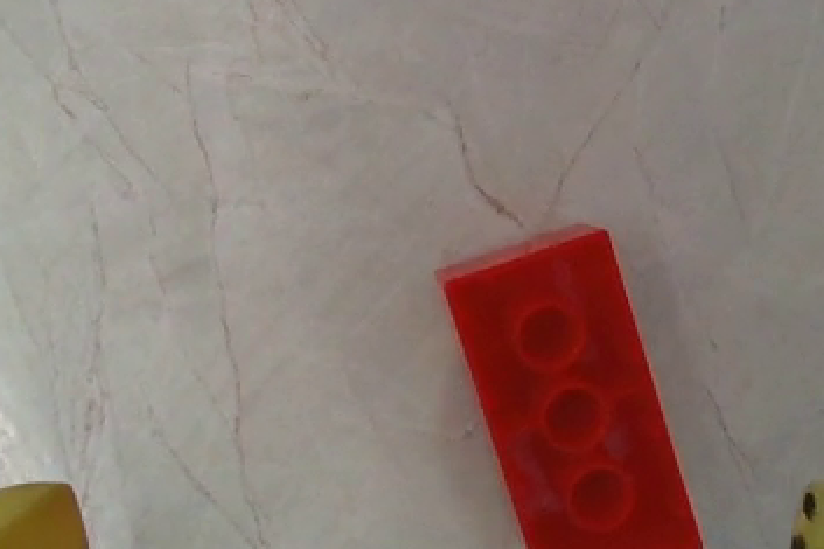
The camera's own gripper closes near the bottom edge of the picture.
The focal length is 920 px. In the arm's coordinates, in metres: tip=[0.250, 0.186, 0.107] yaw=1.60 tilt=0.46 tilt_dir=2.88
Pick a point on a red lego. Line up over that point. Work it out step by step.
Red lego: at (542, 314)
Going straight down, the gripper lands at: (372, 353)
Offset right in the image ≈ 0.029 m
Offset up in the image ≈ 0.011 m
Image right, in the arm's axes = (cos(yaw), sin(yaw)) = (cos(1.60), sin(1.60)) = (-0.029, 1.000)
Image up, in the arm's axes = (-sin(yaw), cos(yaw)) = (-1.000, -0.029)
Move = offset right · image right + offset up · image up = 0.029 · (-0.029, 1.000) + 0.011 · (-1.000, -0.029) = (-0.012, 0.029) m
Target = tip + move = (0.250, 0.186) + (-0.012, 0.029) = (0.238, 0.215) m
Length of the move = √((-0.012)² + 0.029²) = 0.031 m
Lined up already (within 0.02 m)? 0.031 ≥ 0.02, so no
